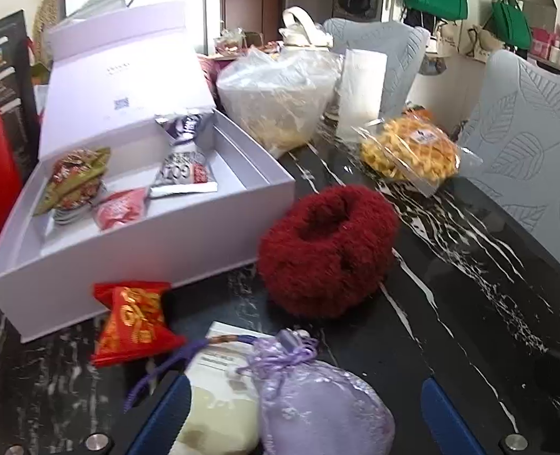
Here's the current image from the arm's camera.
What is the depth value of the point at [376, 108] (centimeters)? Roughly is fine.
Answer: around 40 cm
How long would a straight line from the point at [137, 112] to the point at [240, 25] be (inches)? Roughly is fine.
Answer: around 149 in
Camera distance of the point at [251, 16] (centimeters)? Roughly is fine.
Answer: around 328 cm
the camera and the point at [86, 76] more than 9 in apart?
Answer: yep
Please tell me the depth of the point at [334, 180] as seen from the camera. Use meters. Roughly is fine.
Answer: around 0.33 m
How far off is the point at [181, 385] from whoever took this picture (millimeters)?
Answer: around 95 mm
